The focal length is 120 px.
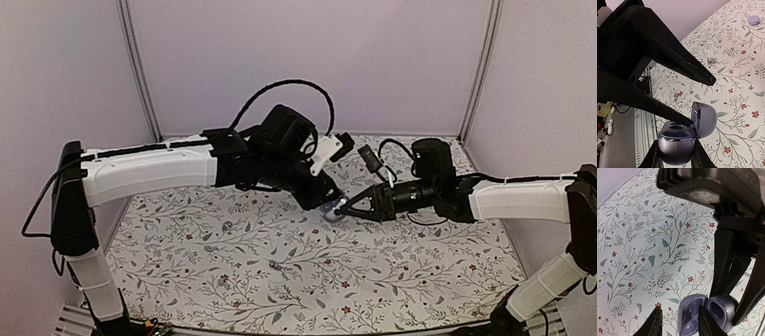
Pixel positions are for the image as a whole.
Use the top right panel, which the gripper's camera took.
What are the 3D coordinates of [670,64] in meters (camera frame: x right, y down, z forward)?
(-0.010, -0.018, 0.111)

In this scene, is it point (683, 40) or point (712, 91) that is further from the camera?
point (683, 40)

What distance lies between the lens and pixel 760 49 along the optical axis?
28.6cm

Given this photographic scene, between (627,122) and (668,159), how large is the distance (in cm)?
57.6

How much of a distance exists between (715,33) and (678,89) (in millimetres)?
294

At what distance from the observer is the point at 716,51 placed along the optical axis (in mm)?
412

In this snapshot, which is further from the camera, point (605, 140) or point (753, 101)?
point (605, 140)

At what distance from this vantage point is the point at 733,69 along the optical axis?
32.1cm

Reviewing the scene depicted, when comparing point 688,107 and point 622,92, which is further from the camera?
point 688,107

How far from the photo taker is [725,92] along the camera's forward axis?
30.0 centimetres

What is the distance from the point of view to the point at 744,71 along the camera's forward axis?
0.958 ft

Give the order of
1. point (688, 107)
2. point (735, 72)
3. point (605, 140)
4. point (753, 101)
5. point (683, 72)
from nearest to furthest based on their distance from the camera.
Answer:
1. point (683, 72)
2. point (753, 101)
3. point (735, 72)
4. point (688, 107)
5. point (605, 140)

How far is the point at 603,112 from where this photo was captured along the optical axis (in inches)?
32.89

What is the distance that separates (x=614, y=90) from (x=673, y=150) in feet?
0.177

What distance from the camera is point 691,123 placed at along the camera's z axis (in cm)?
7.9

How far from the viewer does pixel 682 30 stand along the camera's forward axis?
67.3 centimetres

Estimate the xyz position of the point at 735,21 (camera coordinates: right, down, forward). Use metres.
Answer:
(0.238, -0.264, 0.429)

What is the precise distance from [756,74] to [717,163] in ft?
0.757

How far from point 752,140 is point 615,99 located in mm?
247

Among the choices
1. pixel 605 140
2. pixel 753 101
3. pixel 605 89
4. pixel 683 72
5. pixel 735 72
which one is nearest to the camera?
pixel 605 89

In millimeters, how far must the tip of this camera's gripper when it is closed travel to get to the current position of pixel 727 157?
181

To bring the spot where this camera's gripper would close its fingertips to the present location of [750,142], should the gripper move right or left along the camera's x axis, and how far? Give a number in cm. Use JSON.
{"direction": "right", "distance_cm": 14.4}

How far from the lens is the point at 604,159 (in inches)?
19.97

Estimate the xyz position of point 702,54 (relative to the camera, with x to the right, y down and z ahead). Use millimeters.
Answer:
(86, -114, 453)

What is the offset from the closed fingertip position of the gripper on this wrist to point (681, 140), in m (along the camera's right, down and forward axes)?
(0.004, -0.017, -0.024)

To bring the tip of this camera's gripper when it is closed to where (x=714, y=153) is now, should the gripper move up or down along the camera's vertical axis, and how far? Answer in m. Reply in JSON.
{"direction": "down", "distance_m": 0.102}

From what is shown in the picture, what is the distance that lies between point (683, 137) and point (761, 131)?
0.682 feet
